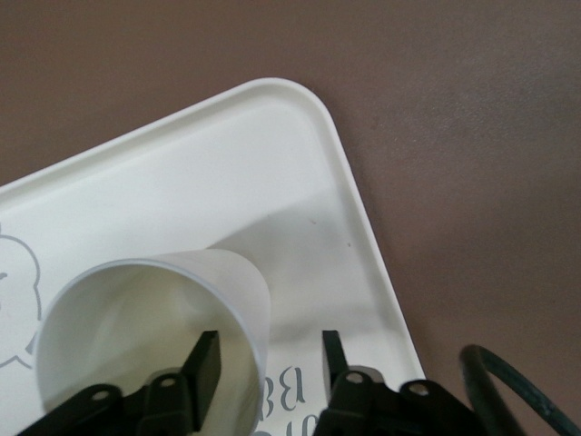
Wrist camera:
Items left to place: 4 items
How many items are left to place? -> There are 4 items left to place.
Depth of the cup at (119, 337) from the viewer (centimeters)? -> The depth is 14.8 centimeters.
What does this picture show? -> A white cup sits on a white tray with grey printing, on a brown surface, with black gripper jaws reaching in from the bottom edge.
Measure the spot at pixel (283, 43) to the cup at (119, 337), straight line. (Unit: centimeters) -> My estimate is 16.1 centimeters.
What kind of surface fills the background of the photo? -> A plain brown surface
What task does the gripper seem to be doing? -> Picking up or placing a cup
